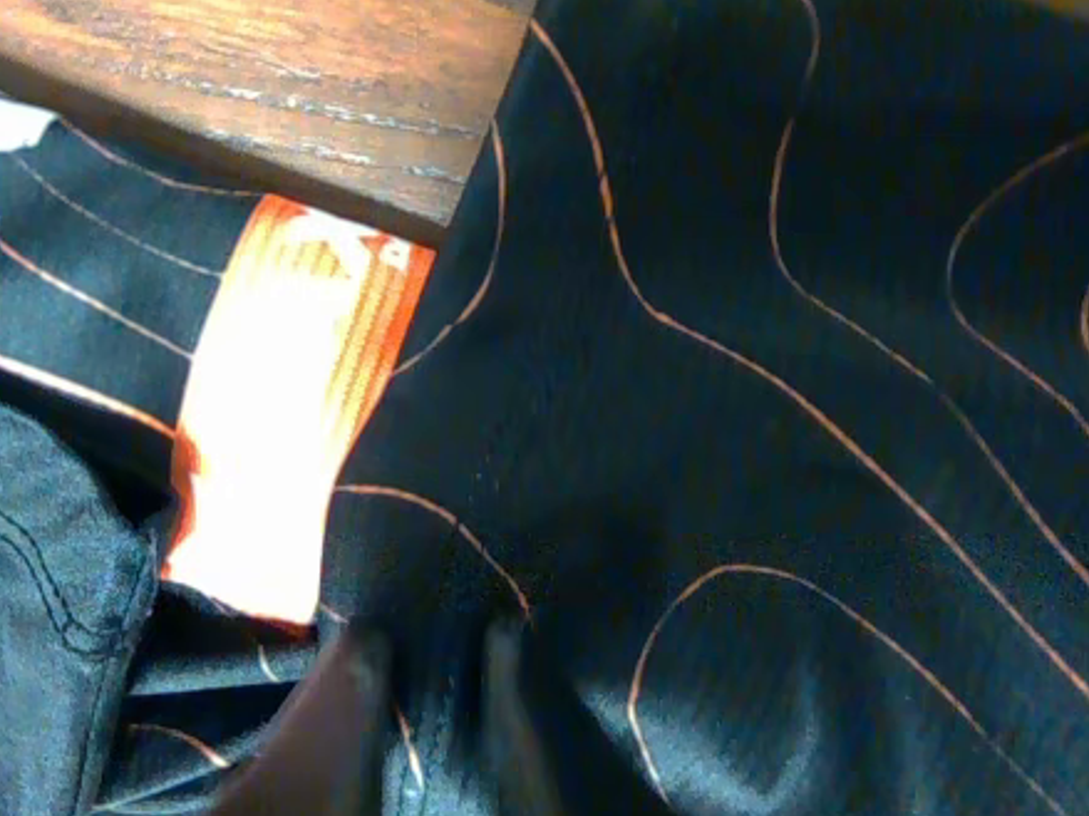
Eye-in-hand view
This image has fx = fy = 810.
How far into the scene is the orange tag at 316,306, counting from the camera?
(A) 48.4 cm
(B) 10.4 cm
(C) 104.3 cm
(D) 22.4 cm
B
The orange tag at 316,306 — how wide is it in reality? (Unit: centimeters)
2.2 cm
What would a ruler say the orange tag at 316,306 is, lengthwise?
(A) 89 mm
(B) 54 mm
B
